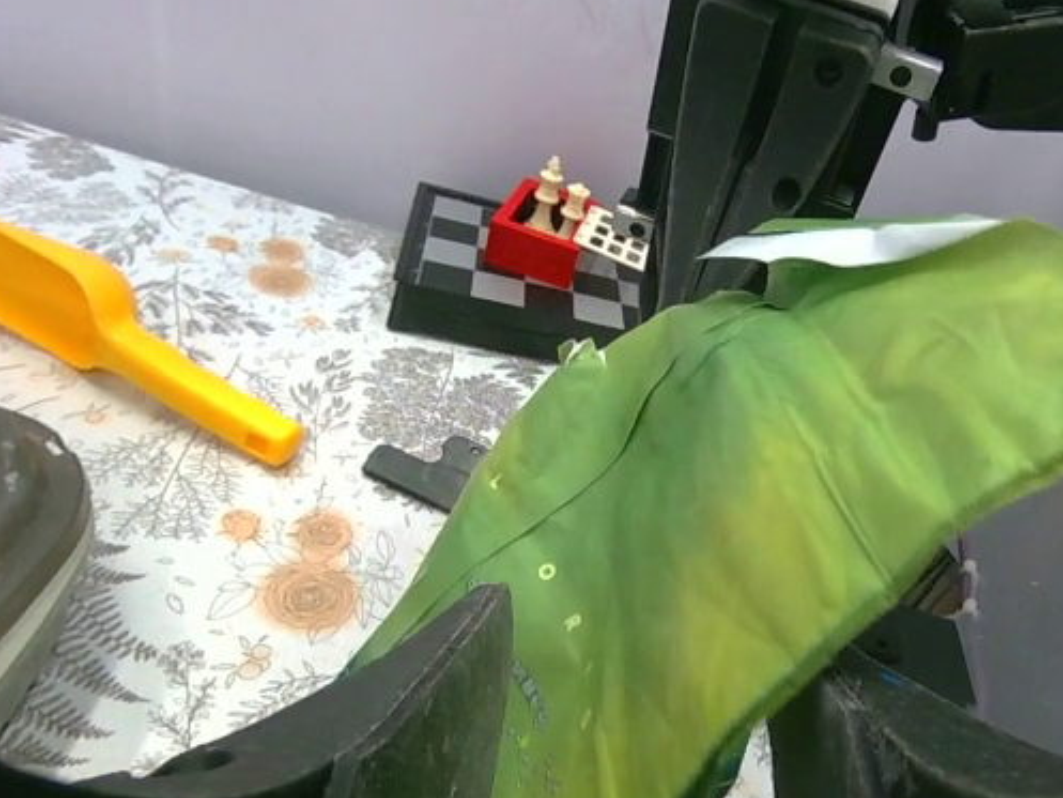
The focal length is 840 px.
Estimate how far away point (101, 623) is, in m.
0.357
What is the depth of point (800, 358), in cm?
13.1
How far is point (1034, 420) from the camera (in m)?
0.100
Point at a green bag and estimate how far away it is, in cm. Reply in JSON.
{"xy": [728, 484], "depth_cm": 12.5}
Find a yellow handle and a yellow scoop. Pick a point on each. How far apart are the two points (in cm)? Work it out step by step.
Yellow handle: pixel (142, 358), depth ≈ 43.4 cm
Yellow scoop: pixel (48, 292), depth ≈ 43.6 cm
Gap across the image ≈ 6.2 cm
Depth gap = 43.6 - 43.4 = 0.2 cm
Distance = √(gap across the image² + depth gap²) = √(6.2² + 0.2²) = 6.2 cm
